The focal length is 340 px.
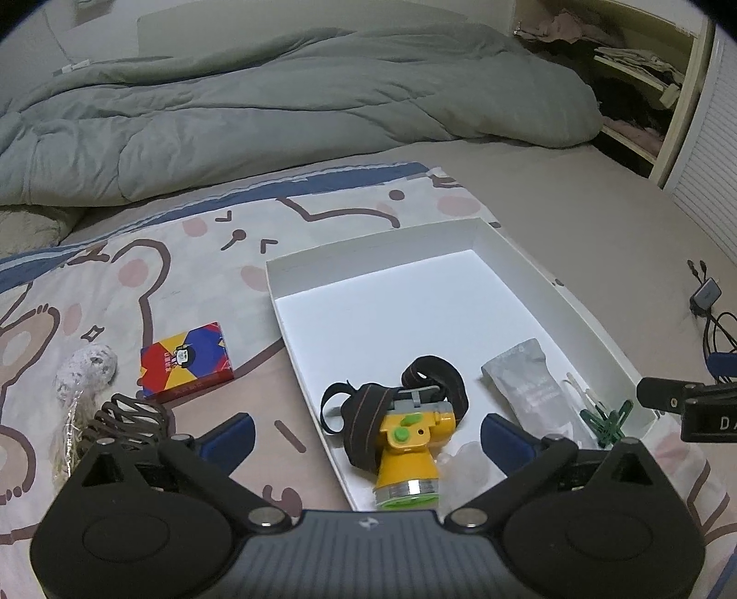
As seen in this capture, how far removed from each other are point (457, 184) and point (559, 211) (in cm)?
23.1

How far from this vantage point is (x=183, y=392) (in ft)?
0.914

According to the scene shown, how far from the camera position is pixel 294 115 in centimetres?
55.3

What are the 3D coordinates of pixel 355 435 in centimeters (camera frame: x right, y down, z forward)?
(-0.8, 6.4, 22.0)

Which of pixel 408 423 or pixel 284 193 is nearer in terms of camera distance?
pixel 408 423

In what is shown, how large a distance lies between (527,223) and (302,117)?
18.15 inches

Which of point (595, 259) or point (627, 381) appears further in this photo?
point (595, 259)

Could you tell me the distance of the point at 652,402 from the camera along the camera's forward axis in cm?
15.5

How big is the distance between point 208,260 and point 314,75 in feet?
1.640

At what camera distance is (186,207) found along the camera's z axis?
1.540 feet

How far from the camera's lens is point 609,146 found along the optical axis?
0.854 meters

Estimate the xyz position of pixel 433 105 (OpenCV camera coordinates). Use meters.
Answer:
(0.147, -0.524, 0.641)

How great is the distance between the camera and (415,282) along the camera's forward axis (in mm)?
387

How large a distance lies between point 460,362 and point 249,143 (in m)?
0.527

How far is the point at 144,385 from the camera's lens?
268 millimetres

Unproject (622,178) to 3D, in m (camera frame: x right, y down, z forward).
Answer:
(0.799, -0.499, 0.774)

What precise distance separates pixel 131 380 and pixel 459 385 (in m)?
0.311

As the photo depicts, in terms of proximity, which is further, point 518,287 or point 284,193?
point 284,193

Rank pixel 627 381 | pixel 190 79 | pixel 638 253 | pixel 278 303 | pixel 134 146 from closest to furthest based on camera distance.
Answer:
1. pixel 627 381
2. pixel 278 303
3. pixel 134 146
4. pixel 638 253
5. pixel 190 79

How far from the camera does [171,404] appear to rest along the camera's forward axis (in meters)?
0.275

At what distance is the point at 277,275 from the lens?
34.2cm

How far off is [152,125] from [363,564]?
74.3 centimetres

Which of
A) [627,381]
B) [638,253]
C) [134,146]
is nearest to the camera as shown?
[627,381]
